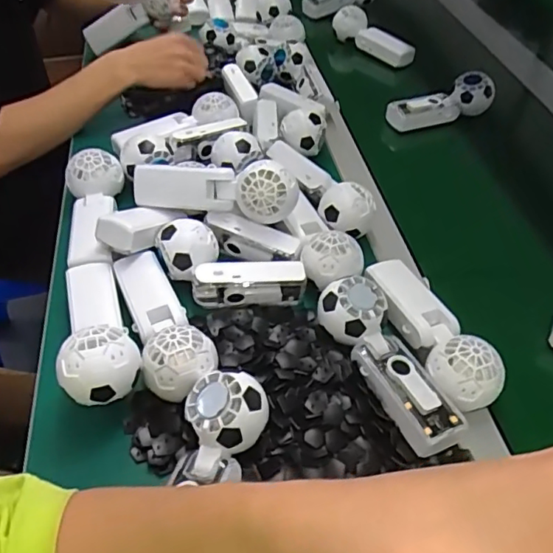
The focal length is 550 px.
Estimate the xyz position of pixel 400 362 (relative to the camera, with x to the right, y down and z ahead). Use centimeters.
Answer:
(10.6, 7.4, 47.3)

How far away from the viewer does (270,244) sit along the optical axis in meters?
0.566

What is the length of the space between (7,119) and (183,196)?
284mm

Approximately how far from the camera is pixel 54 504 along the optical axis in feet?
1.025

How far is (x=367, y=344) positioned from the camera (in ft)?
1.603

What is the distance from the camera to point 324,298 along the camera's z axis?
501 millimetres

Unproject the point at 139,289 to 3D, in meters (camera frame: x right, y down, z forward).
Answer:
(-0.130, 0.012, 0.523)

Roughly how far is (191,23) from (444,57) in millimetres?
542

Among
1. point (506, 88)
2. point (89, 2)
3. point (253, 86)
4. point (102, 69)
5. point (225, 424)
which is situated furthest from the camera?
point (506, 88)

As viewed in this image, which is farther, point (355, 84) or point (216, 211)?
point (355, 84)

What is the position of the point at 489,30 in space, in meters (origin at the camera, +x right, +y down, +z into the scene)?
(0.577, -0.665, 1.485)

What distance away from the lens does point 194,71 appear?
735 millimetres

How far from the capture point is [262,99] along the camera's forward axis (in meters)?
0.749

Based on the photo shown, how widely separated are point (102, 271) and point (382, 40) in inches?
25.97

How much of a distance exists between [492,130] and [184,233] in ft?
3.679

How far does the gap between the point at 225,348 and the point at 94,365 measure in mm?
115

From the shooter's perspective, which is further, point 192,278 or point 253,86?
point 253,86

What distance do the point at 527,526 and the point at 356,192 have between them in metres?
0.459

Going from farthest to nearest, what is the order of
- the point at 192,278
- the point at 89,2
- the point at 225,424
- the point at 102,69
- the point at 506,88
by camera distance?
the point at 506,88, the point at 89,2, the point at 102,69, the point at 192,278, the point at 225,424

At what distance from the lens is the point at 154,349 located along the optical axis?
1.487 feet

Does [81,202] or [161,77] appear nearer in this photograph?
[81,202]

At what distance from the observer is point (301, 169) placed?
25.15 inches

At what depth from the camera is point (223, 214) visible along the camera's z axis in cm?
57.8
